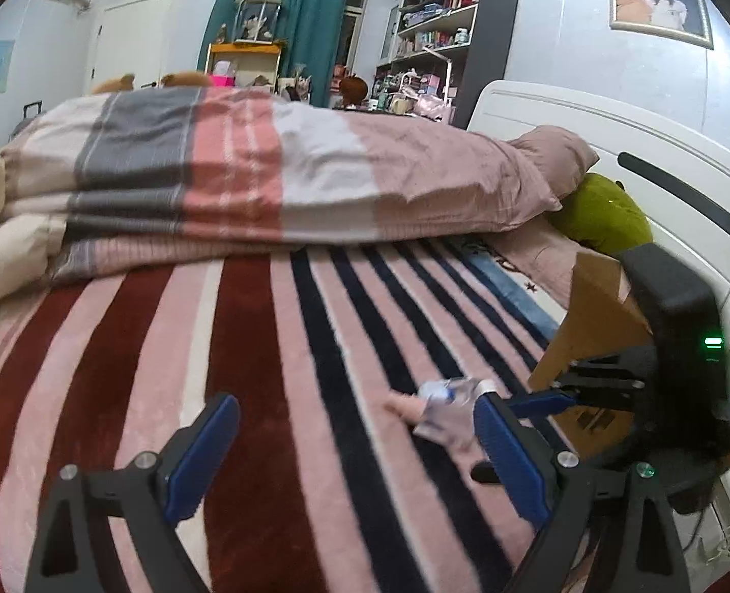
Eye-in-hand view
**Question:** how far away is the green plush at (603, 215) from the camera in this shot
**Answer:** 61.5 centimeters

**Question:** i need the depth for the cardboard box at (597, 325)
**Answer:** 23.8 centimeters

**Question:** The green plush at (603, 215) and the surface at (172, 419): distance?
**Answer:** 93.2 centimeters

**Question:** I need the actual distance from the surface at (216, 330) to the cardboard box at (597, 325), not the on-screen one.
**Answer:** 39.5 centimeters

